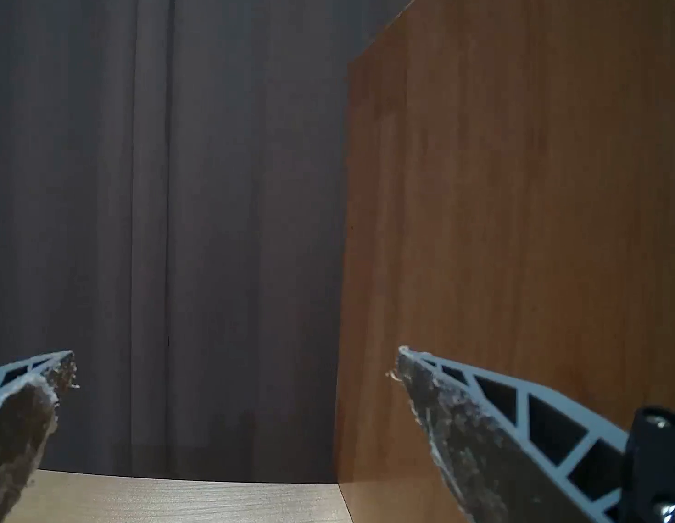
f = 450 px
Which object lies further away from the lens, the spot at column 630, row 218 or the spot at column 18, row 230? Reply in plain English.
The spot at column 18, row 230, by depth.
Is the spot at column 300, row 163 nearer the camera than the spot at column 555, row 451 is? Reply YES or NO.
NO
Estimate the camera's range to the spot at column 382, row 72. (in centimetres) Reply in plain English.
30.9 centimeters.
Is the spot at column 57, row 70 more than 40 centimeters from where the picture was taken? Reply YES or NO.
YES
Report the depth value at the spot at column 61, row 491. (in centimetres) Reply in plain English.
34.6 centimeters.
